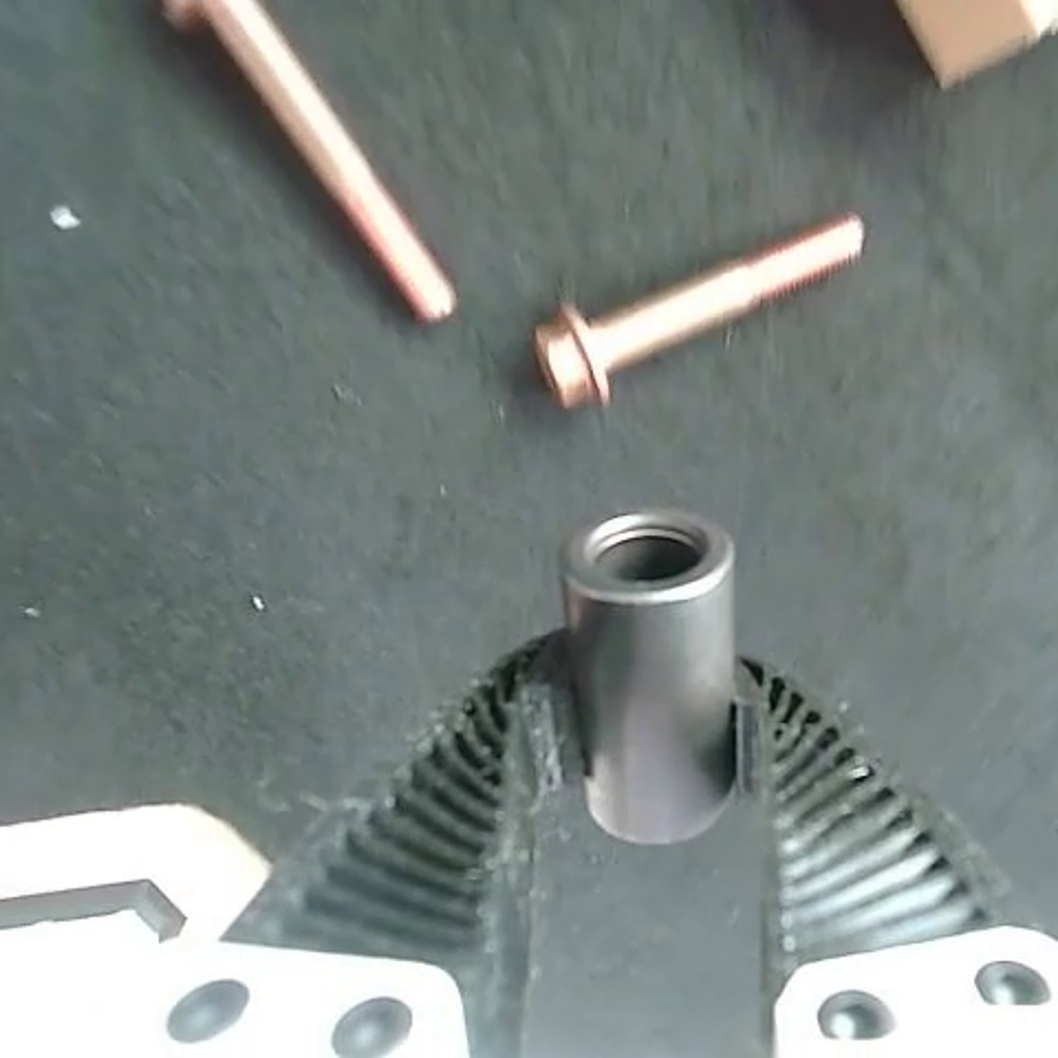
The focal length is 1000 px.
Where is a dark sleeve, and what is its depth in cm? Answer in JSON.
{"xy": [649, 640], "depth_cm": 10.6}
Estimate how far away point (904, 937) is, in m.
0.083
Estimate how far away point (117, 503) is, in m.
0.205
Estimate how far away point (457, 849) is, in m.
0.092
